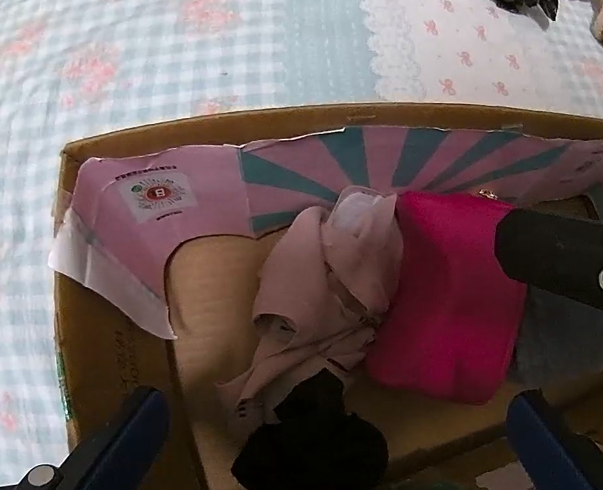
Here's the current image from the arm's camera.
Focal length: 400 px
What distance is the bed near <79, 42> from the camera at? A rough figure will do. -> about 253 mm
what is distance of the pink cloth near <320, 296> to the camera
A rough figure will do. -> about 197 mm
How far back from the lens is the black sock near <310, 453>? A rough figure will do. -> about 173 mm
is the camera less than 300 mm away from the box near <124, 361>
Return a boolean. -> true
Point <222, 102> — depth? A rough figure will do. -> about 251 mm
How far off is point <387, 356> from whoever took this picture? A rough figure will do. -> about 187 mm
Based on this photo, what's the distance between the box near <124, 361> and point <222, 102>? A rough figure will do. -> about 174 mm
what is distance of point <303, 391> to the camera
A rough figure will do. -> about 184 mm
